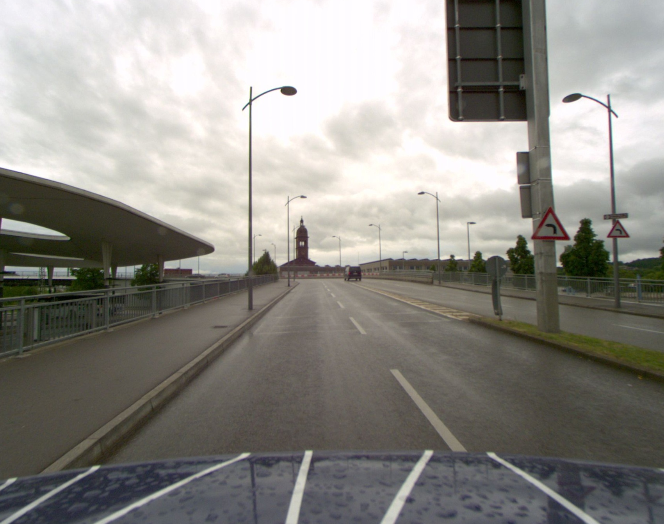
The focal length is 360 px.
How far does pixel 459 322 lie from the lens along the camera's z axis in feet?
34.7

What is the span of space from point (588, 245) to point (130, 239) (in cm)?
2803

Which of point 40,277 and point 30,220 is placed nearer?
point 30,220

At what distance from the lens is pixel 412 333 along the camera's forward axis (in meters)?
9.18

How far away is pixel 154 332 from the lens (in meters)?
8.64

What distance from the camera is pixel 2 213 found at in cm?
1513

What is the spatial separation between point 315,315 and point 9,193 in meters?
13.3

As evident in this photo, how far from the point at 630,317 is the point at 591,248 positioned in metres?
7.68

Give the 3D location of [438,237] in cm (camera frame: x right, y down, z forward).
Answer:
(969, -219, 3367)

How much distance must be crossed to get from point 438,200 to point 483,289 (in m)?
10.8

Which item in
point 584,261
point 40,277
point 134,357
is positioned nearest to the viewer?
point 134,357

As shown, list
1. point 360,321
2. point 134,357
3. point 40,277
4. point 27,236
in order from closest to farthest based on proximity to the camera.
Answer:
point 134,357 → point 360,321 → point 27,236 → point 40,277

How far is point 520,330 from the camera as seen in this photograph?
30.2 ft

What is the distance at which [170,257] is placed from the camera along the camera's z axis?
37793 millimetres

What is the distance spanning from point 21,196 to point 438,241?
98.2ft

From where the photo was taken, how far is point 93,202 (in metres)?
16.3

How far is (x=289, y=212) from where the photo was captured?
33.8 metres

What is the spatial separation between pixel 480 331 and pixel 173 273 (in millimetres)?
74252

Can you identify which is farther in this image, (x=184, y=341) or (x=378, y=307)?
(x=378, y=307)

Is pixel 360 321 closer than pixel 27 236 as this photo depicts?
Yes

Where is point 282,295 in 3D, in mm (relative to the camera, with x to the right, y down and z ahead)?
(-3144, 2075, 21378)

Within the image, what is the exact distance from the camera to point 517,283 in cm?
2521

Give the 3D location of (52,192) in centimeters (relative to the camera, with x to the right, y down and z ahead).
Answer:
(-1185, -291, 1433)
